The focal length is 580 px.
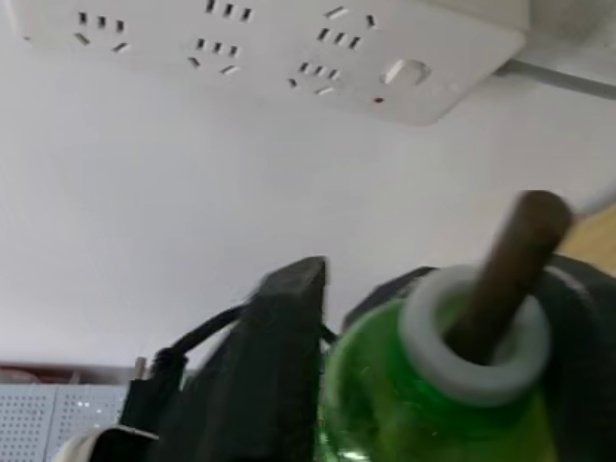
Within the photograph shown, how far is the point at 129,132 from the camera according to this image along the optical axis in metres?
0.349

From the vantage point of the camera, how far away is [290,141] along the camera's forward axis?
0.348 meters

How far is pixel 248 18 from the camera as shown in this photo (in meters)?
0.212

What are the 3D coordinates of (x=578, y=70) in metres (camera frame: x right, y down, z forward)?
(0.135, -0.080, 0.273)

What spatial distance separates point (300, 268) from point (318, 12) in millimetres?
145

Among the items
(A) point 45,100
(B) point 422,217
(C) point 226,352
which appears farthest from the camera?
(B) point 422,217

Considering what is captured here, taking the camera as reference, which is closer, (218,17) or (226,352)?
(226,352)

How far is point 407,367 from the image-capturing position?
79 millimetres

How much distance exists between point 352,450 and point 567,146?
31.9 centimetres

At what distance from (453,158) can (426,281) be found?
0.302 meters

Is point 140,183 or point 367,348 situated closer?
point 367,348

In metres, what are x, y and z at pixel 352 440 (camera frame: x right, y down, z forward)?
(0.007, 0.032, 0.089)

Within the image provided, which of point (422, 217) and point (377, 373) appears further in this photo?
point (422, 217)

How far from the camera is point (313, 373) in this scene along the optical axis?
0.234ft

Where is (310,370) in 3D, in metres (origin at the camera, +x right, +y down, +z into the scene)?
(0.001, 0.017, 0.071)

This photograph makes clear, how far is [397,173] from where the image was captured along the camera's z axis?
38.9 centimetres

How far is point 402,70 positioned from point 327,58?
1.25 inches

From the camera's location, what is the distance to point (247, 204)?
0.447 metres

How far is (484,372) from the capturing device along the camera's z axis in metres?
0.075

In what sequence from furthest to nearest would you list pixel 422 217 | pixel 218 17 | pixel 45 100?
pixel 422 217
pixel 45 100
pixel 218 17

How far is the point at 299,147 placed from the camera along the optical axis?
1.170 ft

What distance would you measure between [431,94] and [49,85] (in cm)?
19.4
